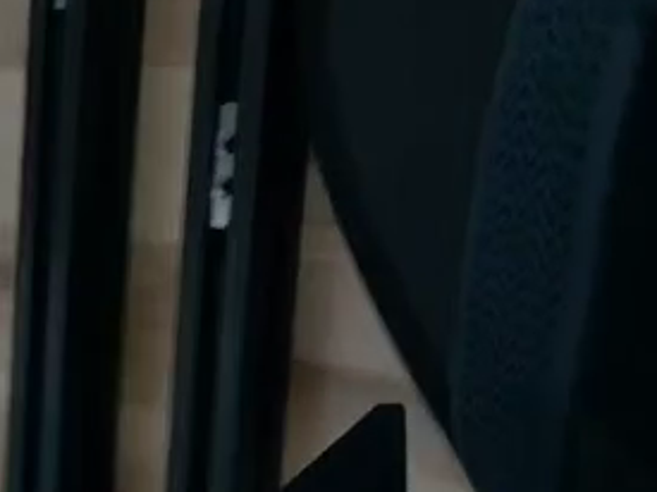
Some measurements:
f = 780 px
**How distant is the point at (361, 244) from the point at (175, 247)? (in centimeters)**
Approximately 5.6 centimeters

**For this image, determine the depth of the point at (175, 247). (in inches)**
Approximately 8.1 inches

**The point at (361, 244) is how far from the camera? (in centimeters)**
Approximately 17.5 centimeters

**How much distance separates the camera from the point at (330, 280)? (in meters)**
Approximately 0.182 meters

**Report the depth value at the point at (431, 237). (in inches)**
Approximately 6.5 inches

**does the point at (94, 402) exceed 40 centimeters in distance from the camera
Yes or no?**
No

